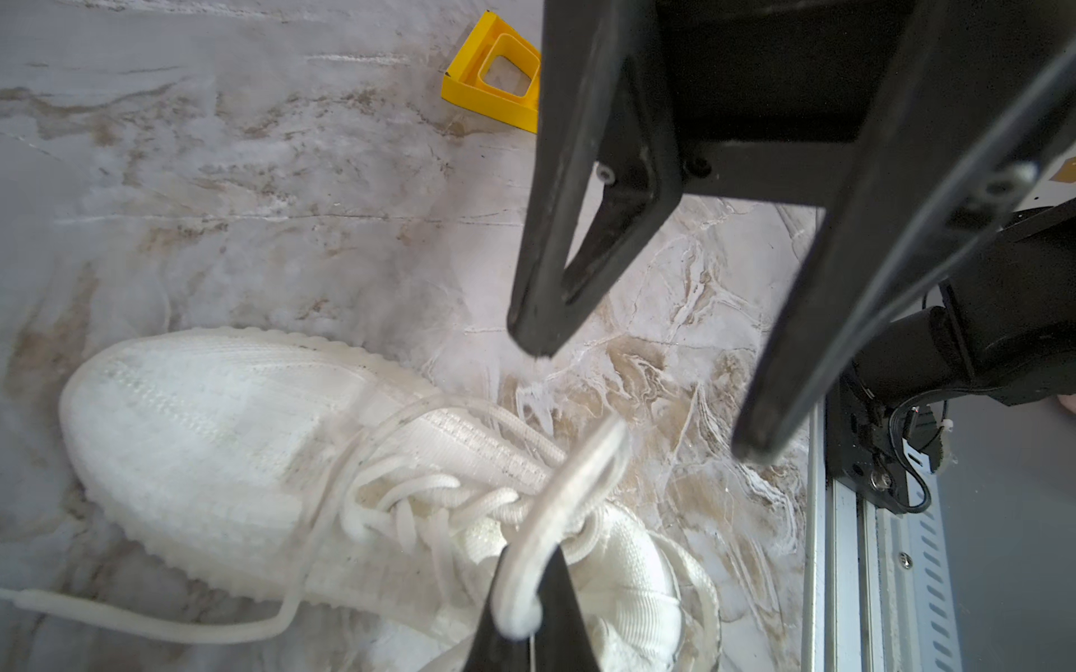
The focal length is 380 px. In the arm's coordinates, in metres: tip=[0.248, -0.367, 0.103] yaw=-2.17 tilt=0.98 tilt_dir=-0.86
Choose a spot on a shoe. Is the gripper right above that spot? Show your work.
Shoe: pixel (286, 465)
Going straight down, the gripper lands at: (462, 558)
Gap right in the image ≈ -0.068 m
Gap up in the image ≈ 0.026 m
Image right, in the arm's axes = (cos(yaw), sin(yaw)) = (cos(-2.17), sin(-2.17)) = (-0.564, -0.826)
Image up, in the arm's axes = (-sin(yaw), cos(yaw)) = (0.826, -0.564)
Move = gap right × image right + gap up × image up = -0.068 × (-0.564, -0.826) + 0.026 × (0.826, -0.564) = (0.060, 0.042) m
Target = tip + move = (0.248, -0.367) + (0.060, 0.042) = (0.308, -0.325) m
Length of the move = √(0.060² + 0.042²) = 0.073 m
Lined up (within 0.02 m)? 0.073 ≥ 0.02, so no
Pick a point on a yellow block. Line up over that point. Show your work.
Yellow block: pixel (495, 40)
Going straight down, the gripper lands at: (462, 558)
Gap right in the image ≈ -0.005 m (measured in the arm's xy plane; from this camera angle, the point appears right of the landing spot)
Gap up in the image ≈ 0.338 m
Image right, in the arm's axes = (cos(yaw), sin(yaw)) = (cos(-2.17), sin(-2.17)) = (-0.564, -0.826)
Image up, in the arm's axes = (-sin(yaw), cos(yaw)) = (0.826, -0.564)
Move = gap right × image right + gap up × image up = -0.005 × (-0.564, -0.826) + 0.338 × (0.826, -0.564) = (0.282, -0.187) m
Target = tip + move = (0.248, -0.367) + (0.282, -0.187) = (0.530, -0.554) m
Length of the move = √(0.282² + (-0.187)²) = 0.338 m
Lined up before moving (within 0.02 m)? 0.338 ≥ 0.02, so no
